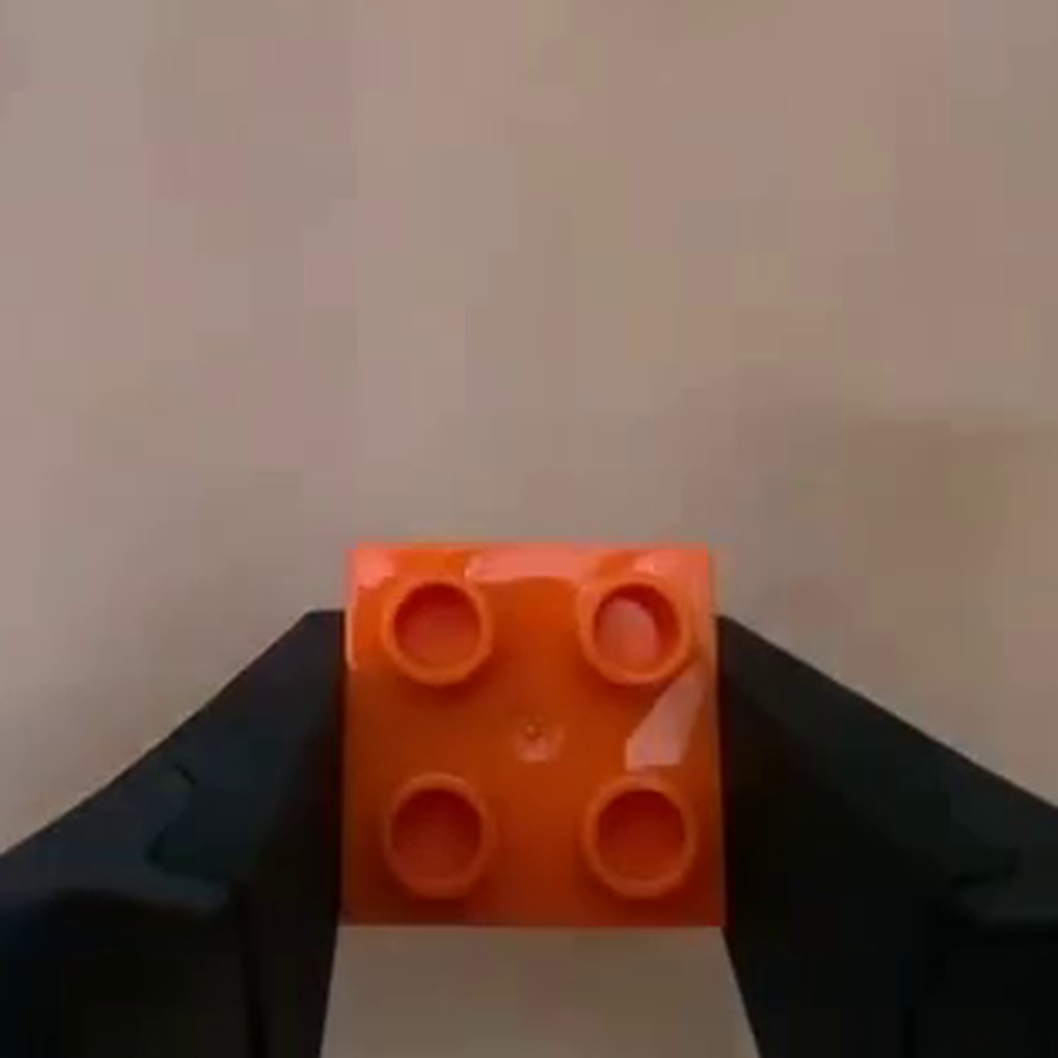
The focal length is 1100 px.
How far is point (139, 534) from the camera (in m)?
0.125
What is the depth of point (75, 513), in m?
0.124
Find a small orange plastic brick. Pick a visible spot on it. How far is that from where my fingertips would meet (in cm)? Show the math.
Where the fingertips would meet: at (521, 683), depth: about 11.0 cm
Small orange plastic brick: at (534, 817), depth: about 8.9 cm
Ahead = object depth - fingertip depth = 8.9 - 11.0 = -2.1 cm
Right of the fingertips: about -0.1 cm
Down from the fingertips: about 0.7 cm
Distance = sqrt(ahead^2 + right^2 + down^2) = sqrt((-2.1)^2 + (-0.1)^2 + 0.7^2) = 2.2 cm
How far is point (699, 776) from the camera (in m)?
0.091
